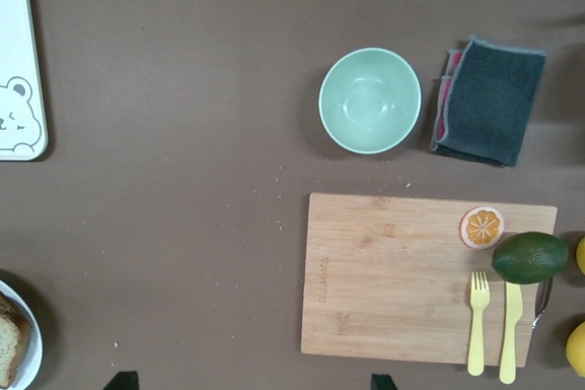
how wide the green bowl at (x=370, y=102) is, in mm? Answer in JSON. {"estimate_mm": 119}
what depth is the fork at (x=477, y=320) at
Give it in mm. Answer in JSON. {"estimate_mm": 549}
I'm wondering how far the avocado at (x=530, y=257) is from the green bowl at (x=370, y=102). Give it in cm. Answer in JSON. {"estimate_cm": 27}
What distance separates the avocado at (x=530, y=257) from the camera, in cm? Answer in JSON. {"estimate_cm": 47}
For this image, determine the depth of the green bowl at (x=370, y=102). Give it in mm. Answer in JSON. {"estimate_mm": 496}
